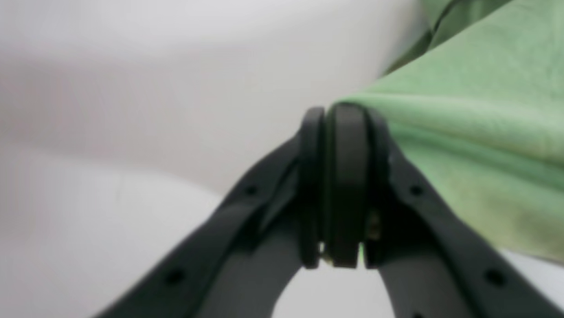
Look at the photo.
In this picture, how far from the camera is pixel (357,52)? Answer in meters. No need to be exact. I'd estimate 0.20 meters.
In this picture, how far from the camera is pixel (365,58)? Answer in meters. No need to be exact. I'd estimate 0.20 meters.
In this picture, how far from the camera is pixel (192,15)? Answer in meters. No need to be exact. I'd estimate 0.21 meters.
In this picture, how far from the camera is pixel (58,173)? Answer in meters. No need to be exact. I'd estimate 0.21 meters.
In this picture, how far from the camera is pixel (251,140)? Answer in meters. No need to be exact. I'd estimate 0.20 meters.
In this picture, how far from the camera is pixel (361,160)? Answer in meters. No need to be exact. I'd estimate 0.09 meters.
